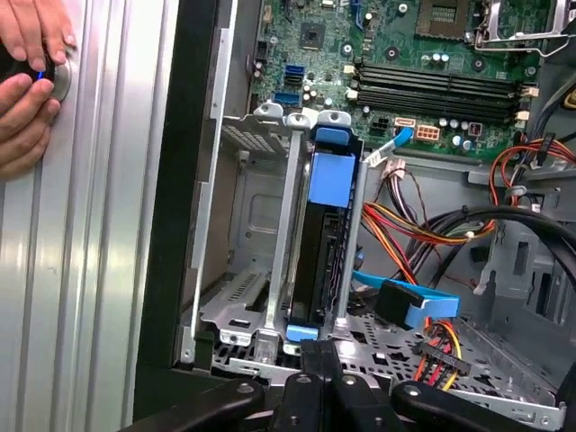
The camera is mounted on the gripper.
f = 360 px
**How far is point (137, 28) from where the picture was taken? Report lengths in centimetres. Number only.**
34.9

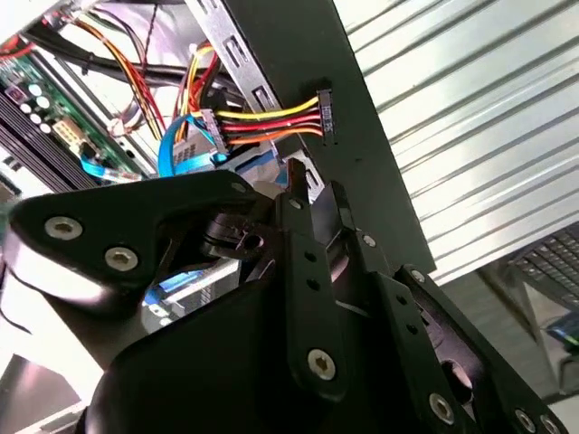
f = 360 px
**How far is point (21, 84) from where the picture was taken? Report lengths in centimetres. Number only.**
27.1

